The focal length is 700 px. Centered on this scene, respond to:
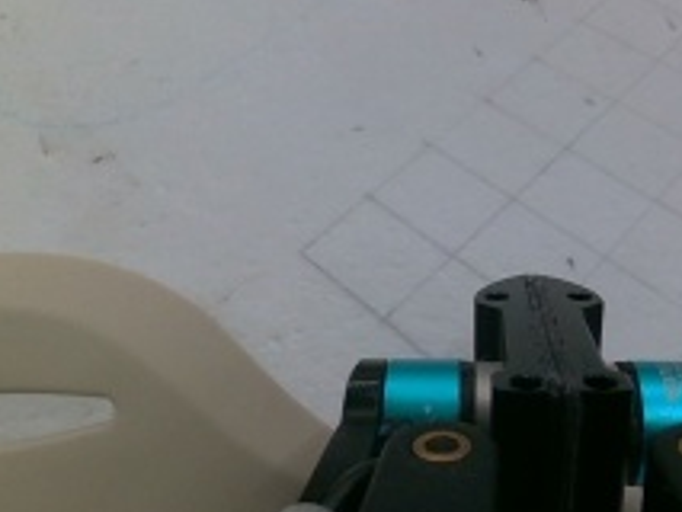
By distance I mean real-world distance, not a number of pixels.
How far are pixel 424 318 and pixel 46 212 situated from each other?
0.085 metres

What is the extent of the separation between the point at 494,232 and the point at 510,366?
6.6cm

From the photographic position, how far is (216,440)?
0.098 m

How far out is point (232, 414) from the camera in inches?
3.91

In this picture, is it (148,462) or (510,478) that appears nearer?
(510,478)

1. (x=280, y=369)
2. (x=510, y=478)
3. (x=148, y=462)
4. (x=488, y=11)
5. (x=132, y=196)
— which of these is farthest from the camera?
(x=488, y=11)

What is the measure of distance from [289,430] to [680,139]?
0.365 feet

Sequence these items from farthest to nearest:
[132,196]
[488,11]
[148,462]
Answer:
[488,11], [132,196], [148,462]

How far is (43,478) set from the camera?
4.05 inches

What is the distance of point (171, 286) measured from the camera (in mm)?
145

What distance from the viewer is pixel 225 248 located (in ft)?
0.489

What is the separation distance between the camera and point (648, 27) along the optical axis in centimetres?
17.4

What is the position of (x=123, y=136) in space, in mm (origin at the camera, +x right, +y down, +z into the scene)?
(-49, -27, 173)

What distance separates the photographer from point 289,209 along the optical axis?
15.3cm

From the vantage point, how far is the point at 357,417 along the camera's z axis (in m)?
0.084

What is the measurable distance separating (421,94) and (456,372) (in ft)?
0.331

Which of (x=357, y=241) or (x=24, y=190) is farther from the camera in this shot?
(x=24, y=190)

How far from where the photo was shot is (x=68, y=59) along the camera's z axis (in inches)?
7.57

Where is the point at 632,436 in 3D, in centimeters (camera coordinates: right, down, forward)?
(3.2, 2.0, 7.2)

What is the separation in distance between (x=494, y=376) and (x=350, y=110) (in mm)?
104

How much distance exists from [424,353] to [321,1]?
112 millimetres

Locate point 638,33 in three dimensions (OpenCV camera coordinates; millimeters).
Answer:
(77, -58, 173)
